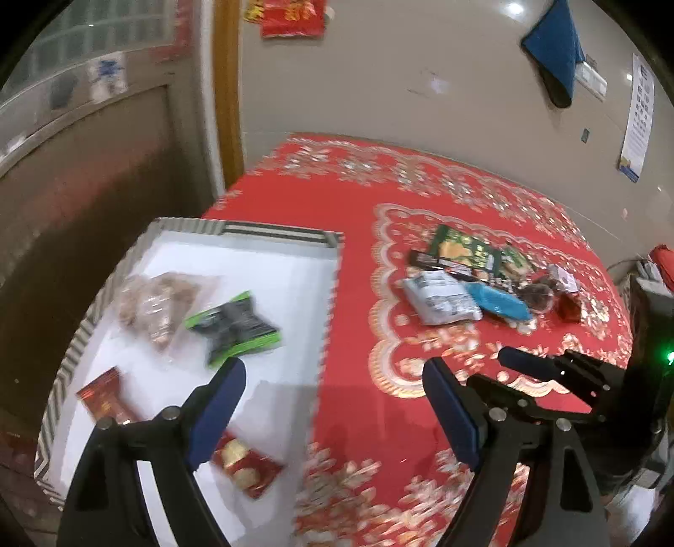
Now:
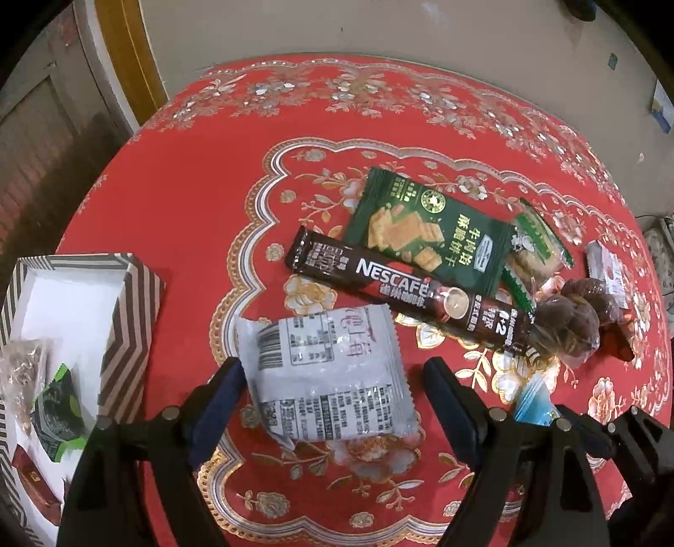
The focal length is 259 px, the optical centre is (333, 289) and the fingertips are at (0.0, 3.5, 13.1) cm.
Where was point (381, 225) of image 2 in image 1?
[445, 248]
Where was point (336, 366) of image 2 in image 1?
[449, 287]
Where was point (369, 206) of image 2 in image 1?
[438, 240]
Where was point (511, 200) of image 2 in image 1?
[501, 245]
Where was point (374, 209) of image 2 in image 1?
[440, 241]
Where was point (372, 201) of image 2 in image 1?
[439, 237]
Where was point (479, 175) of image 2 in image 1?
[483, 232]
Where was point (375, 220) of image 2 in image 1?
[442, 245]
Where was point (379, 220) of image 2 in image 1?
[444, 245]
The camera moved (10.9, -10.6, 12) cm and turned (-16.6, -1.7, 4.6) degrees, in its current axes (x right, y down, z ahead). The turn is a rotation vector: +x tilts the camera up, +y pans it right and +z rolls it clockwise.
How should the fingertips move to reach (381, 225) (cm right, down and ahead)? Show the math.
Match in image 1: (445, 248)
Lens distortion: too large to triangulate
Depth by eye ≈ 13.8 cm
Right of the camera ≈ 2.7 cm
Down from the camera ≈ -3.6 cm
Offset = (right, down, depth) − fingertips = (2.7, -3.6, 13.8) − (0.0, 3.5, 13.1) = (2.7, -7.1, 0.7) cm
Between the fingers? no
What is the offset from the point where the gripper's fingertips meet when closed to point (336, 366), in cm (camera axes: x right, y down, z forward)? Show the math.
Match in image 1: (449, 287)
Lens distortion: small
With the camera's turn undone = (449, 287) rotated by (16.6, 1.7, -4.6) degrees = (461, 199)
Parallax in y = 199 − 366 = -167 px
Pixels from centre = 199 − 289 = -90 px
Depth = (focal length × move down − pixels from centre × move ahead) ÷ parallax = (259 × (-10.6) − (-90) × 12) ÷ (-167) = (-2745.4 − (-1080)) ÷ (-167) = -1665.4 ÷ (-167) = 10.0 cm
Right of the camera = (x − centre x) × depth ÷ focal length = (336 − 333) × 10.0 ÷ 259 = 0.1 cm
Down from the camera = (y − centre y) × depth ÷ focal length = (366 − 289) × 10.0 ÷ 259 = 3.0 cm
Offset = (right, down, depth) − fingertips = (0.1, 3.0, 10.0) − (0.0, 3.5, 13.1) = (0.1, -0.5, -3.1) cm
Between the fingers? maybe
